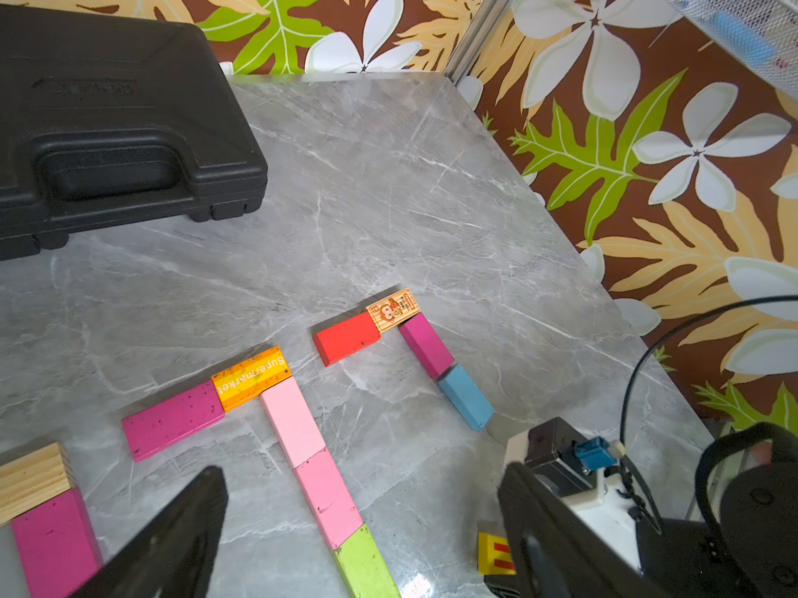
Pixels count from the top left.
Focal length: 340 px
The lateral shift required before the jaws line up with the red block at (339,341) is 0.021 m left.
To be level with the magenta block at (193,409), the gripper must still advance 0.121 m.
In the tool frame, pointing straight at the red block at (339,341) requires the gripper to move down.
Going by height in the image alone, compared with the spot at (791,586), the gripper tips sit higher.
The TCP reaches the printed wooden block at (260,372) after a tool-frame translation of 0.083 m left, 0.088 m down and 0.156 m forward.
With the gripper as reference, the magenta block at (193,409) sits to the left.
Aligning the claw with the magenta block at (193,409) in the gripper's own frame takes 0.123 m left and 0.093 m down.
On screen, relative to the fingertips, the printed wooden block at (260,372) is higher.
